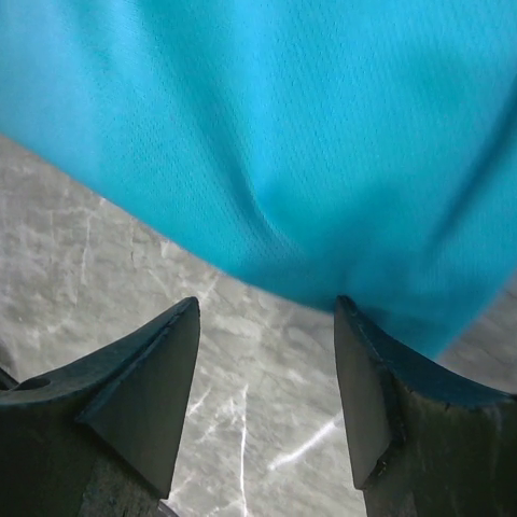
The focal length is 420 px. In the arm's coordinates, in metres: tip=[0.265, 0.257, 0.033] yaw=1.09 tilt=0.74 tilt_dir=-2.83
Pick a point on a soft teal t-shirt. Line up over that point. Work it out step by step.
Soft teal t-shirt: pixel (363, 150)
Going straight down, the gripper lands at: (283, 295)
Gap right in the picture ≈ 0.029 m
Gap up in the picture ≈ 0.056 m
Picture right, in the arm's axes = (cos(yaw), sin(yaw)) = (cos(1.09), sin(1.09)) = (0.462, 0.887)
Picture up, in the arm's axes = (-sin(yaw), cos(yaw)) = (-0.887, 0.462)
Move = gap right * picture right + gap up * picture up = 0.029 * (0.462, 0.887) + 0.056 * (-0.887, 0.462) = (-0.036, 0.052) m
Target = tip + move = (0.265, 0.257) + (-0.036, 0.052) = (0.229, 0.309) m
Length of the move = sqrt((-0.036)^2 + 0.052^2) = 0.063 m
Already lined up (within 0.02 m)? 0.063 >= 0.02, so no
